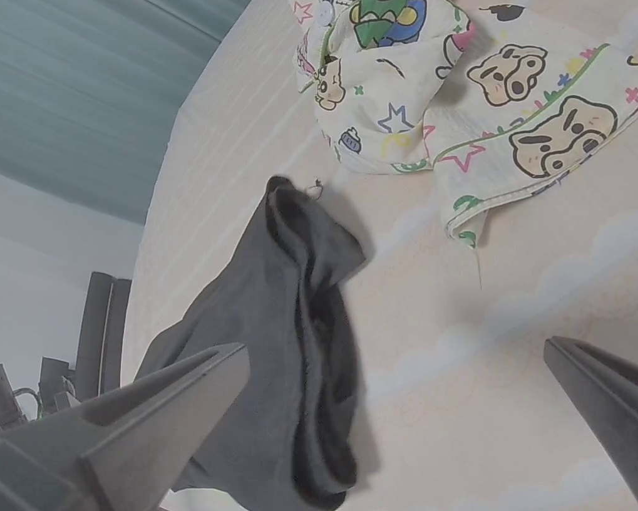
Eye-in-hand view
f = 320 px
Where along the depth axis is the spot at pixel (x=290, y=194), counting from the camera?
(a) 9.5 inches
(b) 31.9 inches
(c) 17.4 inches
a
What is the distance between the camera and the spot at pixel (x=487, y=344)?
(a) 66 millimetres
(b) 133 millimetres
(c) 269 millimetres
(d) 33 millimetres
b
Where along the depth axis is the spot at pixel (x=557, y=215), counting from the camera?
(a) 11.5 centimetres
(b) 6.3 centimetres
a
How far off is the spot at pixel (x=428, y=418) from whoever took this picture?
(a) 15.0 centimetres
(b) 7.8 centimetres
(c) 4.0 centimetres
a
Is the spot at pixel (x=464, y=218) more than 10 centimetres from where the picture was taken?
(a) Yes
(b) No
a
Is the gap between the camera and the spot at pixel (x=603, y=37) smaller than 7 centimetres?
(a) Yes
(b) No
b
